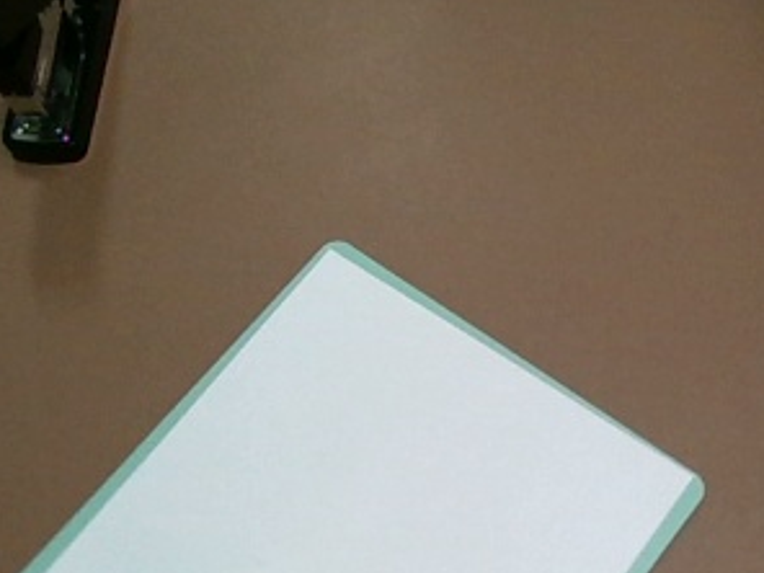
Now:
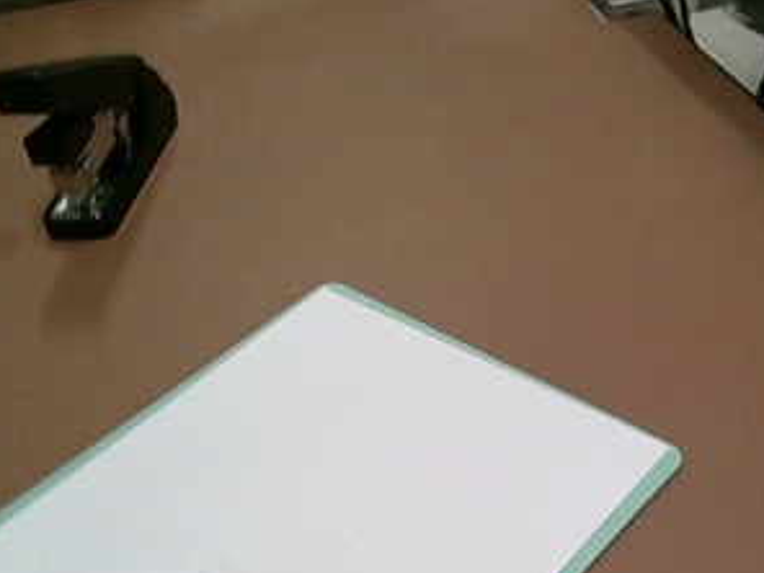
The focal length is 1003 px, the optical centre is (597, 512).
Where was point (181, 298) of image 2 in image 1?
[177, 257]
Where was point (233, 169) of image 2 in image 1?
[202, 50]
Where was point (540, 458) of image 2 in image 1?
[568, 486]
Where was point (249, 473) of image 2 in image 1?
[284, 500]
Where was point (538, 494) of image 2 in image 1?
[567, 531]
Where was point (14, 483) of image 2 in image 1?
[54, 508]
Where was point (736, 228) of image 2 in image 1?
out of view
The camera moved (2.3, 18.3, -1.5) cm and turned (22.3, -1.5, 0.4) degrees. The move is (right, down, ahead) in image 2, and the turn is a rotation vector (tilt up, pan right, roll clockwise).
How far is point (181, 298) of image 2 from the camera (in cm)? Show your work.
Same point in image 1: (177, 257)
Lens distortion: small
Without the rotation = (177, 257) rotated by (-22.3, 1.5, -0.4) degrees = (216, 657)
Shift in y = 657 - 298 = 359 px
Pixels from centre = 657 - 512 = 145 px
Depth = (focal length * move down - pixels from centre * move ahead) / shift = (1003 * 18.3 - 145 * (-1.5)) / 359 = (18354.9 - (-217.5)) / 359 = 18572.4 / 359 = 51.7 cm
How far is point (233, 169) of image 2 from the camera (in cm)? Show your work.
Same point in image 1: (202, 50)
Lens distortion: small
Without the rotation = (202, 50) rotated by (-22.3, 1.5, -0.4) degrees = (265, 474)
Shift in y = 474 - 169 = 305 px
Pixels from centre = 474 - 512 = -38 px
Depth = (focal length * move down - pixels from centre * move ahead) / shift = (1003 * 18.3 - (-38) * (-1.5)) / 305 = (18354.9 - 57) / 305 = 18297.9 / 305 = 60.0 cm
